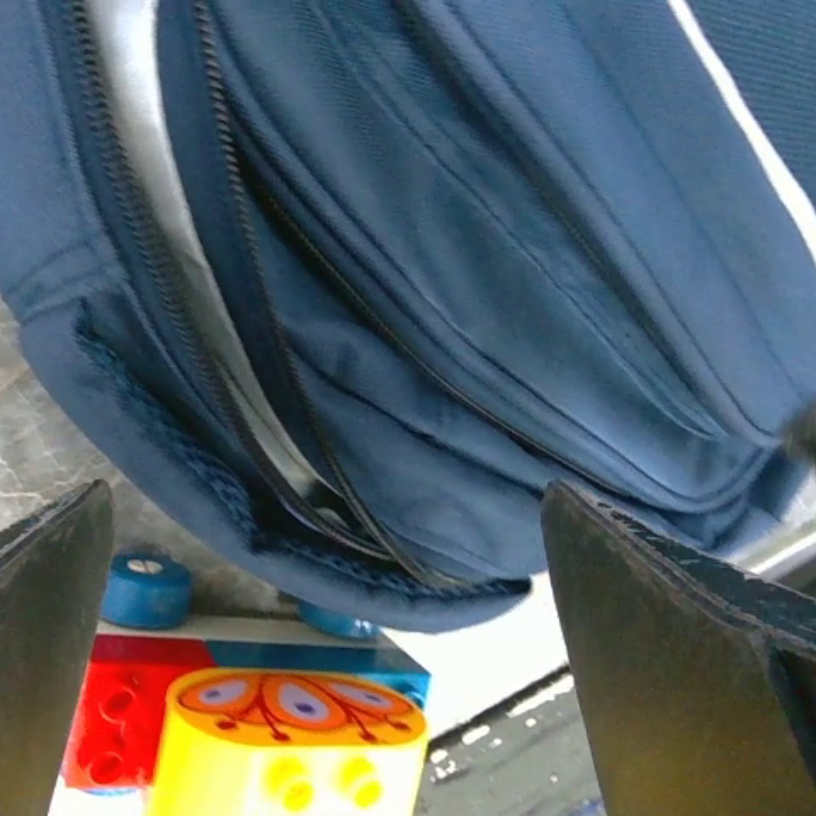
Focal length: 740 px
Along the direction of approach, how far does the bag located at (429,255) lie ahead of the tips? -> About 4.3 centimeters.
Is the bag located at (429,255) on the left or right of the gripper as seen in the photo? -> Right.
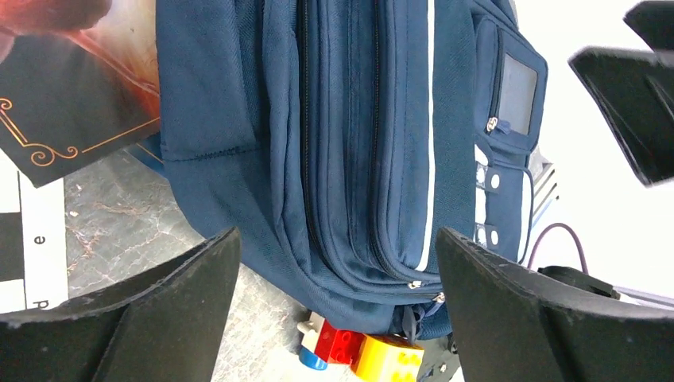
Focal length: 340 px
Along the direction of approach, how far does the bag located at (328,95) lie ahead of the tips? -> About 6.6 centimeters.
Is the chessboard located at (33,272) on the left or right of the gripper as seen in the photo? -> Left.
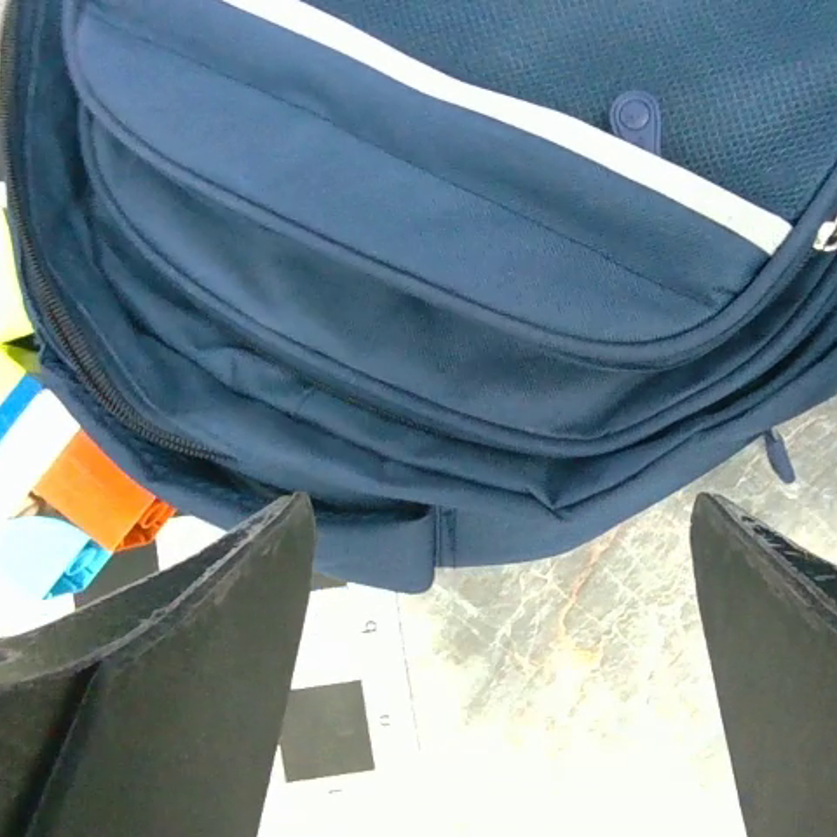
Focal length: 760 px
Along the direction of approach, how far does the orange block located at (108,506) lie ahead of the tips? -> About 6.9 centimeters.
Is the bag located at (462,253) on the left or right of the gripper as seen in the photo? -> Left.
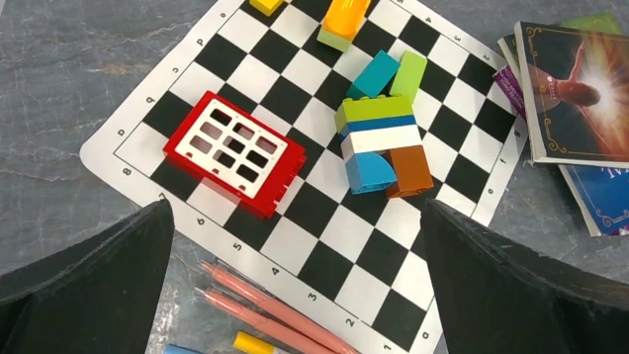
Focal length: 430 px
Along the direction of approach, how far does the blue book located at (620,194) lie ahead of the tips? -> About 14.1 centimeters.
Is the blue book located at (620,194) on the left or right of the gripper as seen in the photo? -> Right.
